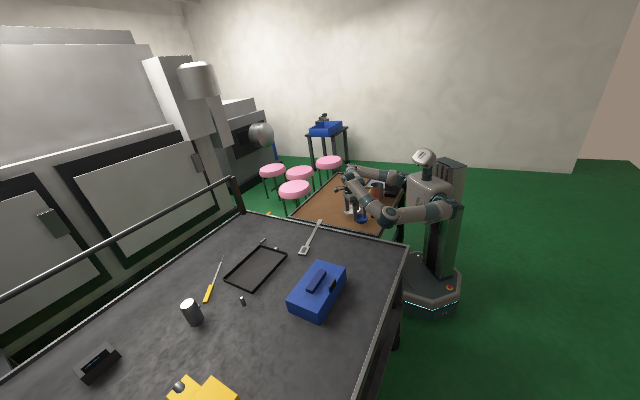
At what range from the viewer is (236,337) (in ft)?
3.631

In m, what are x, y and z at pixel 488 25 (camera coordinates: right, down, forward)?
(2.335, -2.418, 3.369)

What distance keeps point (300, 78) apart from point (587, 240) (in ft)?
16.595

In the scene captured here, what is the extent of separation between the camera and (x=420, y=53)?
3.896m

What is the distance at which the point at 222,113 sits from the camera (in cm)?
324.1

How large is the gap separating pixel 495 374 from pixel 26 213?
3.575 m

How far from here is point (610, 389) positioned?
1.454 metres

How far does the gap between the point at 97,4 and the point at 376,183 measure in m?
6.237

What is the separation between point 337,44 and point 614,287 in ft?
15.755

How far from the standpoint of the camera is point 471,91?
3808 millimetres

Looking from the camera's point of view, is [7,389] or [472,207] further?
[472,207]

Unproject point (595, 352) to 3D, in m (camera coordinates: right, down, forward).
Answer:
(1.846, 1.022, 1.629)

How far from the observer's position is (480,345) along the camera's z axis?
1.758 m

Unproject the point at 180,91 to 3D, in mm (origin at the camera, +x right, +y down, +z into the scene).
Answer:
(-1516, -1179, 2642)

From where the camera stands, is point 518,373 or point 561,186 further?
point 561,186

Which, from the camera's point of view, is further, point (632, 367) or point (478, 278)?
point (478, 278)

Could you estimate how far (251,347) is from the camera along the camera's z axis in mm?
1057

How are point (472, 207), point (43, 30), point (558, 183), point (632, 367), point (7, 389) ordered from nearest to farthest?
point (7, 389)
point (632, 367)
point (43, 30)
point (472, 207)
point (558, 183)

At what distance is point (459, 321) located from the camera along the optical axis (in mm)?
1932

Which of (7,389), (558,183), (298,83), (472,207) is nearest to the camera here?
(7,389)

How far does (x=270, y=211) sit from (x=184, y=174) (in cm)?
136.8

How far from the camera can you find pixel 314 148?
18.966 feet

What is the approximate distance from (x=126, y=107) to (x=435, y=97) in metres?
4.308
